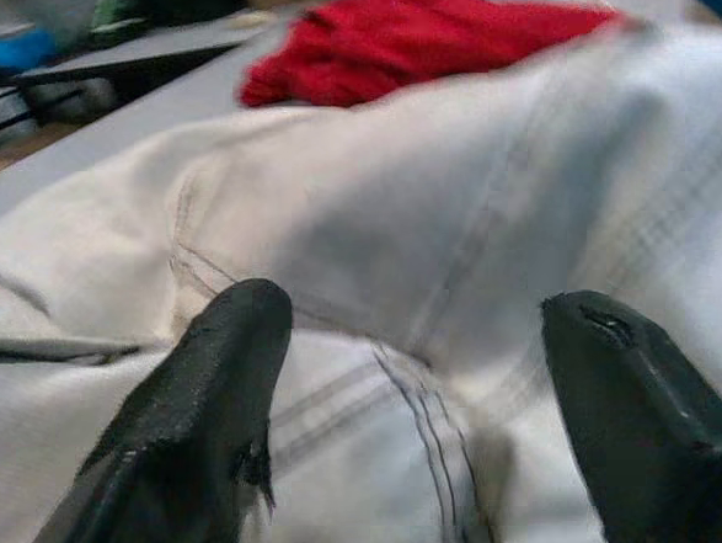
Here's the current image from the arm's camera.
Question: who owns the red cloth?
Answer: Can't tell who owns it from the photo.

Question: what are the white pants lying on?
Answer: They're lying on a grey tabletop.

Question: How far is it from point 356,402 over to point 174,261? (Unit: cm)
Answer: 8.3

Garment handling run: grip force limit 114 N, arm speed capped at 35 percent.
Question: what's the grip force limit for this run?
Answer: The grip force limit is 114 N.

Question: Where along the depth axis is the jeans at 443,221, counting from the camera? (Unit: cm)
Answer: 12.0

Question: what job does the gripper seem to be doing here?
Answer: handling clothes, maybe folding or sorting

